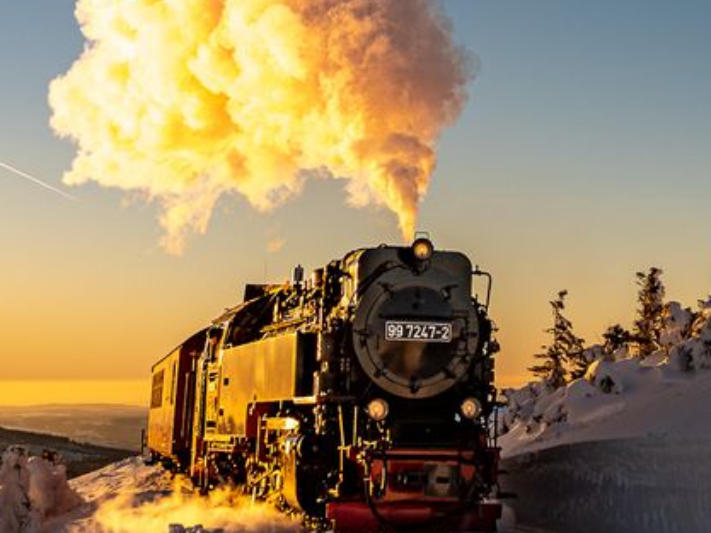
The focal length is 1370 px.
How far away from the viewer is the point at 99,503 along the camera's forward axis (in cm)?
3817

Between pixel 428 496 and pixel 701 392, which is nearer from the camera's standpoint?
pixel 428 496

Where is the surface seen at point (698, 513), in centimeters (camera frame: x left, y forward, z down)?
(-636, 2594, 457)

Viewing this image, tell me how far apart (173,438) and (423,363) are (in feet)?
62.9

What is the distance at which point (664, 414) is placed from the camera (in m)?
30.7

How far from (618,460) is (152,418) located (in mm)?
22286

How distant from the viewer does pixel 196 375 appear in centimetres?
3469

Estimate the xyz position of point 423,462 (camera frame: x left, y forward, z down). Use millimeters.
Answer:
(-1004, 20506, 2878)

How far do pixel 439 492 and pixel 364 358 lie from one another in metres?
2.30

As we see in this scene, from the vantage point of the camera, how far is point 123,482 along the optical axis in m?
45.0

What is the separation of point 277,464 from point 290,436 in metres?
1.25

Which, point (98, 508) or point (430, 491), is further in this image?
point (98, 508)

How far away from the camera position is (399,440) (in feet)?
69.7

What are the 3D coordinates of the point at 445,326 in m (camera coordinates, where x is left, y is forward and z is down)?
(-1.41, 21.51, 0.92)

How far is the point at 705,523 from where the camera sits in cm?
2565

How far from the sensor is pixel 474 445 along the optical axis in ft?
69.0

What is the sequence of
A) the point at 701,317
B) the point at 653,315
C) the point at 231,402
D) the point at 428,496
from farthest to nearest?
1. the point at 653,315
2. the point at 701,317
3. the point at 231,402
4. the point at 428,496

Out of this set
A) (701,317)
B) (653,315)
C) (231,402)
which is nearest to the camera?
(231,402)

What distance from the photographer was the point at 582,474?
98.0 ft

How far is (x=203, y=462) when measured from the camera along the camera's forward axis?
31885 millimetres

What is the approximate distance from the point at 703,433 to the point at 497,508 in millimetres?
7275

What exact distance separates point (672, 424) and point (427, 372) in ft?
32.8

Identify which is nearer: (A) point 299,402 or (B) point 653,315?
(A) point 299,402
